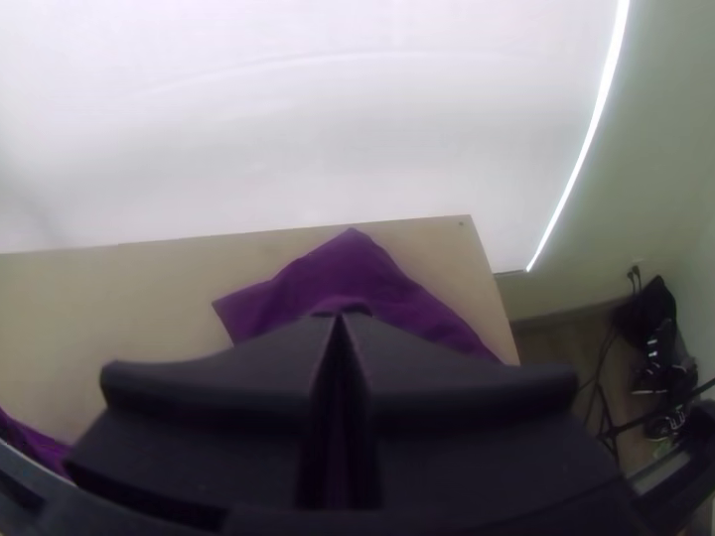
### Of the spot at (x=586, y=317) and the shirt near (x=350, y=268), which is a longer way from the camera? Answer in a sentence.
The spot at (x=586, y=317) is more distant.

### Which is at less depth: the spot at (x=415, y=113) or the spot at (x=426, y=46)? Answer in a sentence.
I'd say the spot at (x=426, y=46).

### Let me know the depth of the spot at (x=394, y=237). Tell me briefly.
497 mm, roughly.

